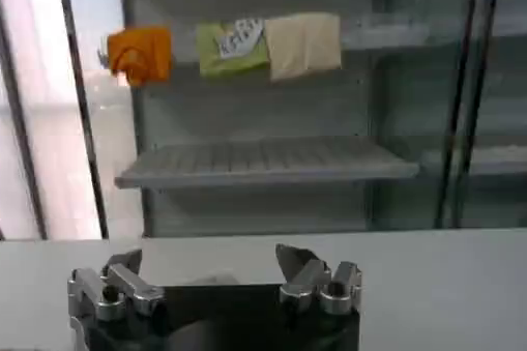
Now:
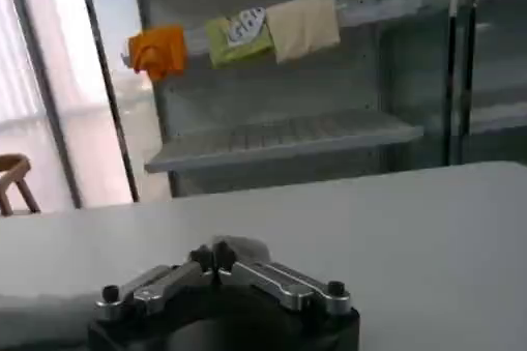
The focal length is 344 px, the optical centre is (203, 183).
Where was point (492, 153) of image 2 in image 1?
[474, 193]
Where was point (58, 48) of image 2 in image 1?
[28, 37]
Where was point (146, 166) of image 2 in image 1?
[116, 179]
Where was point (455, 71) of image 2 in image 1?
[460, 110]
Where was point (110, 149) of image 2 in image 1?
[78, 153]
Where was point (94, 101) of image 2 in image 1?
[65, 100]
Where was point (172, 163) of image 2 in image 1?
[146, 178]
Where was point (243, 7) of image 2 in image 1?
[240, 16]
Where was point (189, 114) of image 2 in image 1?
[169, 124]
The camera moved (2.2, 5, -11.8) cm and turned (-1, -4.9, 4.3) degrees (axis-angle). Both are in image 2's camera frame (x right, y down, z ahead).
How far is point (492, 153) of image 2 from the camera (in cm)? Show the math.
In image 1: (474, 193)
Lens distortion: small
Corrected for the turn = (474, 193) rotated by (1, 4.9, -4.3) degrees = (525, 164)
Shift in x = 525 − 492 = 33 px
Pixels from centre = 525 − 203 = 322 px
Depth = (focal length × move right − pixels from centre × move ahead) ÷ shift = (344 × 2.2 − 322 × (-11.8)) ÷ 33 = (756.8 − (-3799.6)) ÷ 33 = 4556.4 ÷ 33 = 138.1 cm
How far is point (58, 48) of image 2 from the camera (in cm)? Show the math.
In image 1: (28, 37)
Lens distortion: small
Corrected for the turn = (28, 37) rotated by (1, 4.9, -4.3) degrees = (52, 48)
Shift in x = 52 − 58 = -6 px, too small to triangulate
Depth by eye ≈ 176.9 cm
